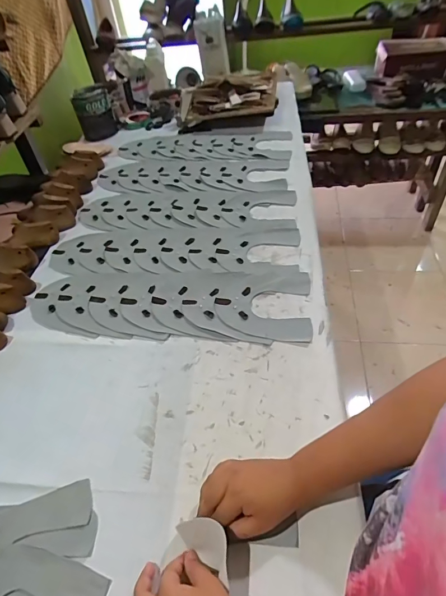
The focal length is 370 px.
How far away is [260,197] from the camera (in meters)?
0.864

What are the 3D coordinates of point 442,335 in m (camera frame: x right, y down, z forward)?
(0.864, 0.149, 1.464)

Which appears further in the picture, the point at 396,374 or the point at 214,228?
the point at 396,374

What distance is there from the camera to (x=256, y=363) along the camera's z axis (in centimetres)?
57.1

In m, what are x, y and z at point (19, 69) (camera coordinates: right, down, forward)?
(-0.857, -0.963, 1.567)

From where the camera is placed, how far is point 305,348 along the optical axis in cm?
57.8

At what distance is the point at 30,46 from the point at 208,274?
167.4 cm

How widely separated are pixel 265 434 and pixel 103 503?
0.722 ft

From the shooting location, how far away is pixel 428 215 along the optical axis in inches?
70.52

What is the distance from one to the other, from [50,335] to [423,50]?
1732 mm

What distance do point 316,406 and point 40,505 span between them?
37.5 cm

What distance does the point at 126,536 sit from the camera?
433mm

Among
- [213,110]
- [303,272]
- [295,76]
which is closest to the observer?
[303,272]

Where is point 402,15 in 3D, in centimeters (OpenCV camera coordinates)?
(61.7, -96.8, 127.8)

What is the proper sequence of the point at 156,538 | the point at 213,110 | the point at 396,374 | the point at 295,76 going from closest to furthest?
the point at 156,538 < the point at 213,110 < the point at 396,374 < the point at 295,76

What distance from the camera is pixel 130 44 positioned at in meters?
1.544

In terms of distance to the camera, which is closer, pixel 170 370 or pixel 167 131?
pixel 170 370

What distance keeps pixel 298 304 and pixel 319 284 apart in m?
0.058

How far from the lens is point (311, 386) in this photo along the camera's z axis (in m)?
0.534

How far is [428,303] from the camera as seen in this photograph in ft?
5.214

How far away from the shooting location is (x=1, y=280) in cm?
69.0

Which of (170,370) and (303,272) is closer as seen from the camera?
(170,370)

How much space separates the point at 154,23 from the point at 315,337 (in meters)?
1.455
